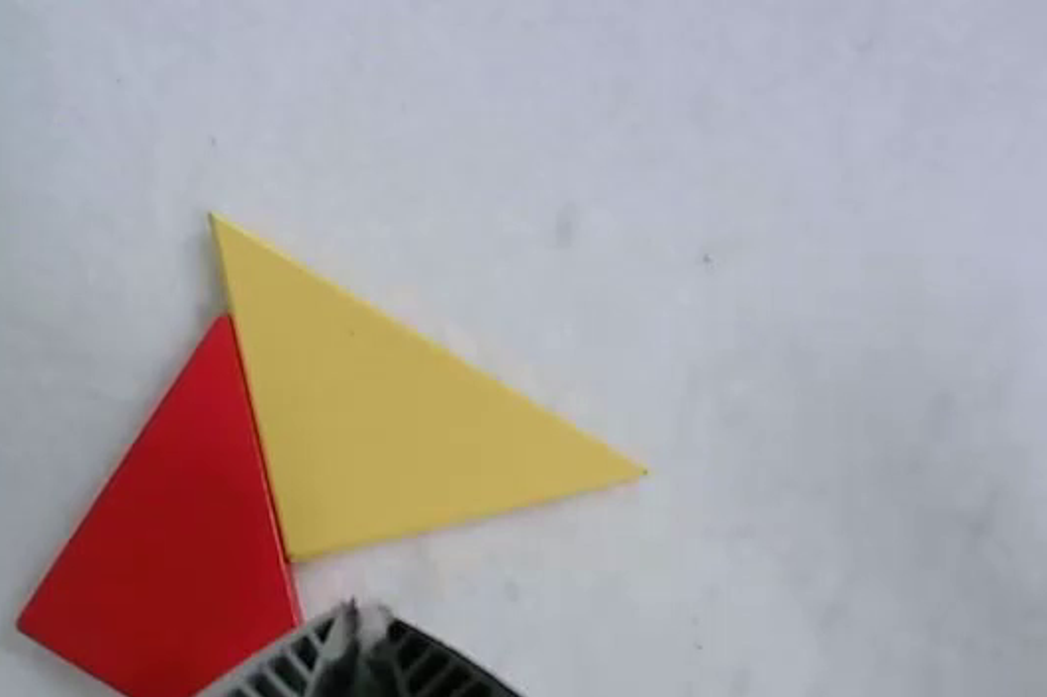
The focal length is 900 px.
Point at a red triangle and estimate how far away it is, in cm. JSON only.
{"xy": [163, 545], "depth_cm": 15.9}
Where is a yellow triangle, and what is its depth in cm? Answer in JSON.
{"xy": [380, 424], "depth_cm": 15.6}
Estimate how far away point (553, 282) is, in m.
0.162
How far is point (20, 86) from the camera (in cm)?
16.6
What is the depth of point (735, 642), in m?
0.158
